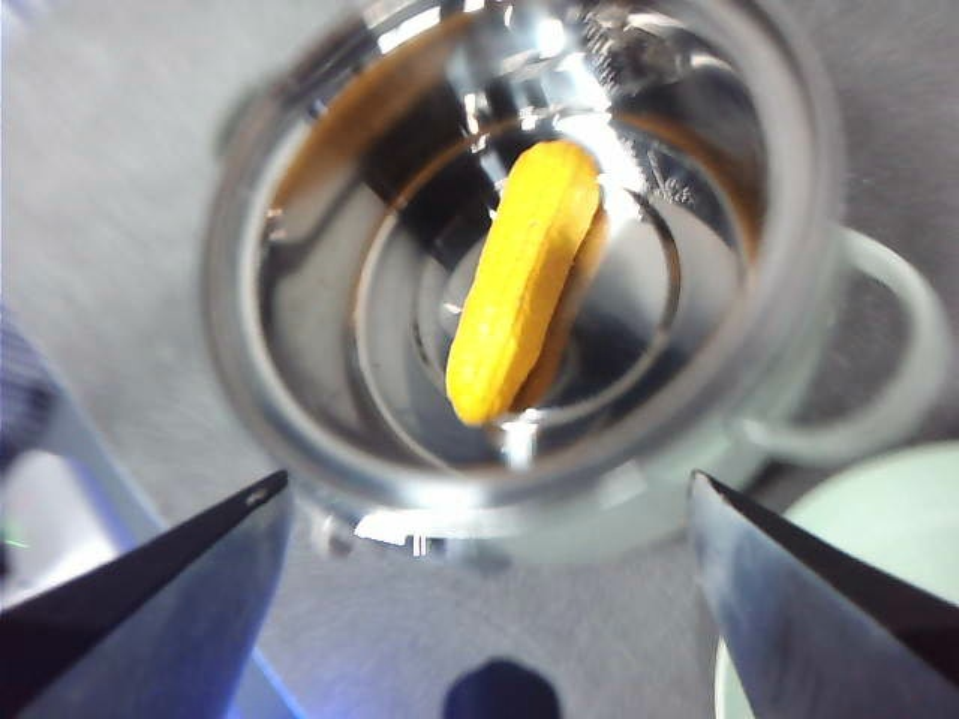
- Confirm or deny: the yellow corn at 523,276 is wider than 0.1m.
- No
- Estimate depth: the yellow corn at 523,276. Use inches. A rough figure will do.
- Approximately 11in
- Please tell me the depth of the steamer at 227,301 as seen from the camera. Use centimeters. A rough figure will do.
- Approximately 26cm
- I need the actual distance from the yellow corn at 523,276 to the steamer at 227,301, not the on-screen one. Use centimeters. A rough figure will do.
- Approximately 12cm
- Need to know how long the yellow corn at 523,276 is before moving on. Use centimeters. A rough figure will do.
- Approximately 14cm
